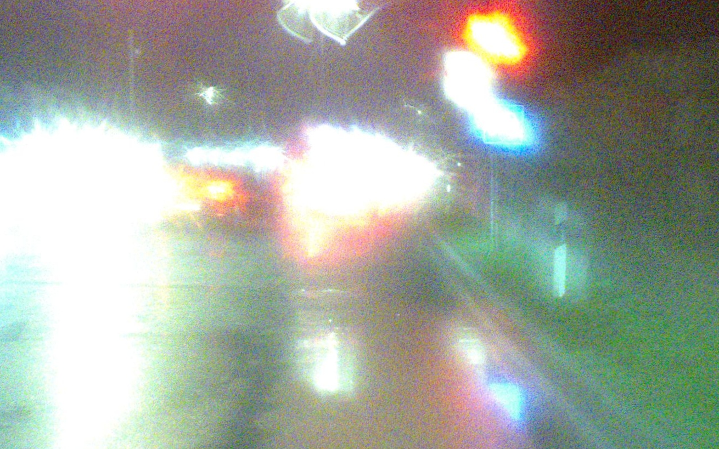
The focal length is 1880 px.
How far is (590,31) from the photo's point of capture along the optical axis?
28.5 metres

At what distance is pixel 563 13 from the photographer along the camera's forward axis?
2847 centimetres

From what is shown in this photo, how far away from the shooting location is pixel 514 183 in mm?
28706

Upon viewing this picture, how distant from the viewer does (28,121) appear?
38.1 meters

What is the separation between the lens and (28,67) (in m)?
38.1

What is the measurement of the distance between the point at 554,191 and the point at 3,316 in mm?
14187

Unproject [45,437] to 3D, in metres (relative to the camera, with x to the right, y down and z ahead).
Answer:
(-1.73, 1.16, 10.32)

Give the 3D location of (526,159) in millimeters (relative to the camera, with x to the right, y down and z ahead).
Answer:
(2551, -991, 28680)

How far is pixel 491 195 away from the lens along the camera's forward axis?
94.3 ft

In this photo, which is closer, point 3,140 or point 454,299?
point 454,299

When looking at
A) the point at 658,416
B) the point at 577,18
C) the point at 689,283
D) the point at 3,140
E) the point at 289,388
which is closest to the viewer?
the point at 658,416

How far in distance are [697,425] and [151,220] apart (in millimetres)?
30519

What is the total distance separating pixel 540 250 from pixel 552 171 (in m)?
1.21

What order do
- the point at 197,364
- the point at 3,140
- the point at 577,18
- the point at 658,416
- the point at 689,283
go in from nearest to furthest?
the point at 658,416, the point at 197,364, the point at 689,283, the point at 577,18, the point at 3,140

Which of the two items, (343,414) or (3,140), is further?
(3,140)

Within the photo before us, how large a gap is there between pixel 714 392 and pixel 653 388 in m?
0.58

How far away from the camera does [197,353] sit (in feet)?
49.0

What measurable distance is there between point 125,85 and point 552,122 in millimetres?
12528

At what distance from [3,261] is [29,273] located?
0.59 metres

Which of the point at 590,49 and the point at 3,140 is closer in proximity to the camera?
the point at 590,49

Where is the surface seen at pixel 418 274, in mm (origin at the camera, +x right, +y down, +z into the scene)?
(899, 755, 28795)

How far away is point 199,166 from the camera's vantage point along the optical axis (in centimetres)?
4033

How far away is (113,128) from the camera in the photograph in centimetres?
3858
